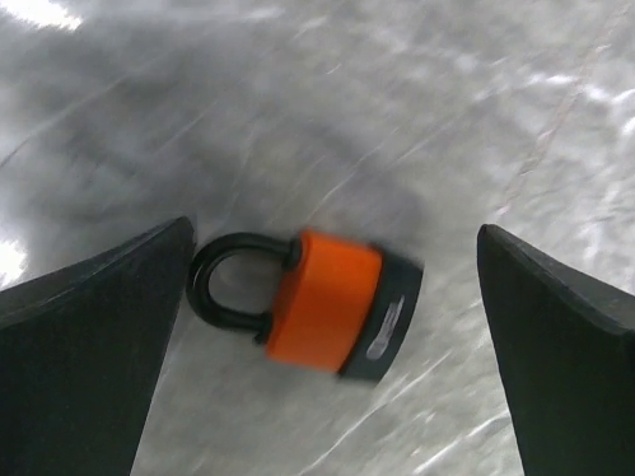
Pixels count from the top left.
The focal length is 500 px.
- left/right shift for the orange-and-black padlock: 4 mm to the right
